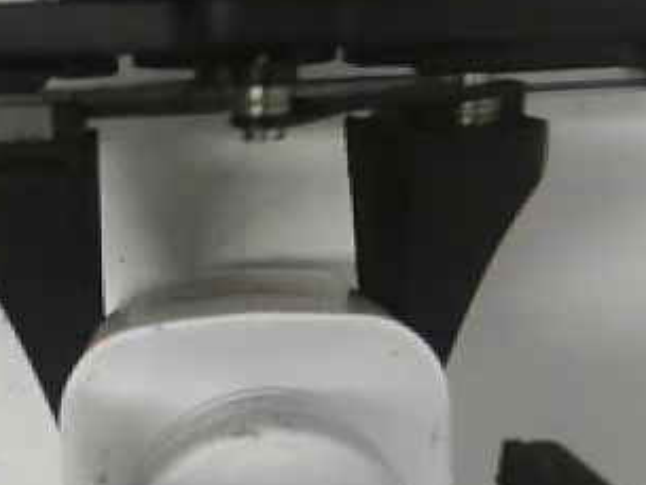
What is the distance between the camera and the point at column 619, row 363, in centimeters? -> Approximately 25.4 centimeters.
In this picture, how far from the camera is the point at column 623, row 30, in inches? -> 6.9 inches.
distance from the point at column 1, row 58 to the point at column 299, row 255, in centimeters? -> It comes to 11.6 centimeters.
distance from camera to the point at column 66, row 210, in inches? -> 6.0 inches.
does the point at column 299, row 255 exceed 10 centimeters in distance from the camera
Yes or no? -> yes
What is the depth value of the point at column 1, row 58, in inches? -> 5.8 inches, roughly.
